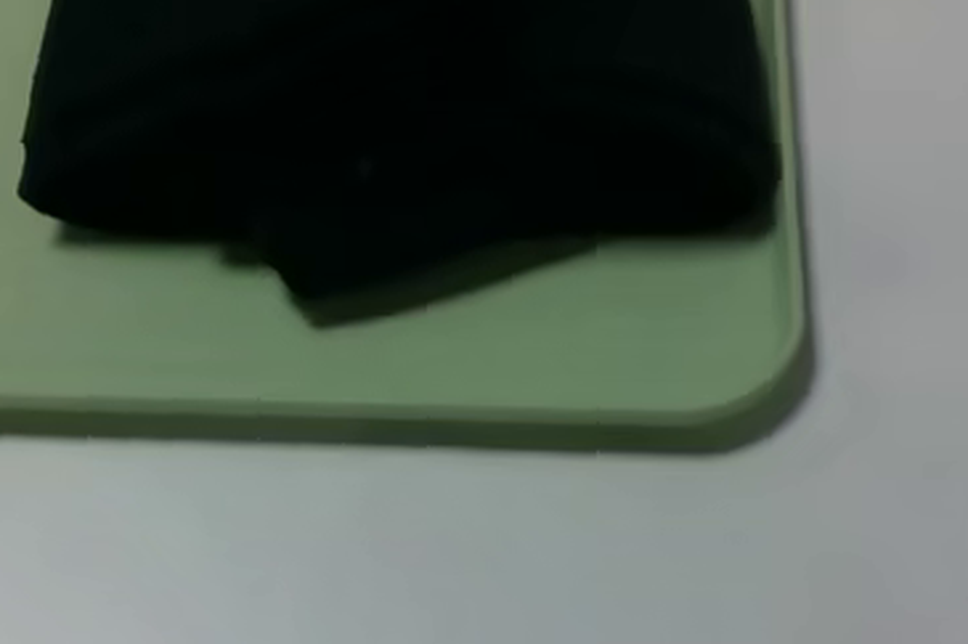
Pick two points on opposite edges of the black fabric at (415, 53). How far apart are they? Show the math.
Actual size ≈ 18.8 cm
Edges: (43, 53), (757, 53)
Size in the image = 757 - 43 = 714 px
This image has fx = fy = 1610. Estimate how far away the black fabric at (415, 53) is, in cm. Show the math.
Depth = focal length · actual size / size in the image = 1610 · 18.8 / 714 = 42.4 cm
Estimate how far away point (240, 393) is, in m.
0.42
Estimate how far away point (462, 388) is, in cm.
41.7
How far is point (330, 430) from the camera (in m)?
0.41
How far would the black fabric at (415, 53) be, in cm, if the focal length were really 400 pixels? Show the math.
Depth = focal length · actual size / size in the image = 400 · 18.8 / 714 = 10.5 cm
